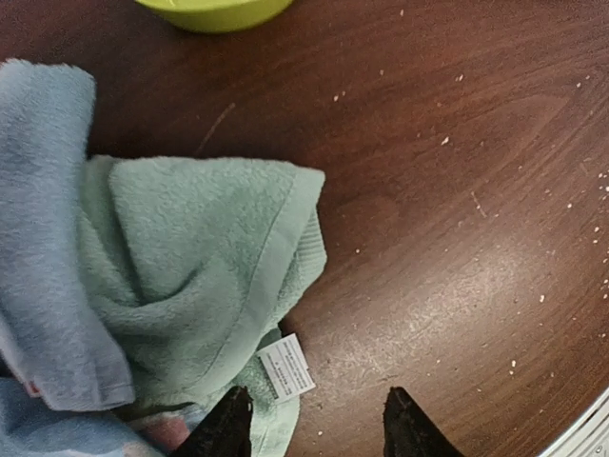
Would the left arm have the shorter reach to the lime-green bowl at pixel (212, 16), if arms stood at the photo's left and right edges? Format: JSON
Answer:
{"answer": "yes"}
Seen through the front of a slide of this image, which side holds the lime-green bowl at pixel (212, 16), right or left? Format: JSON
Answer:
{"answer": "left"}
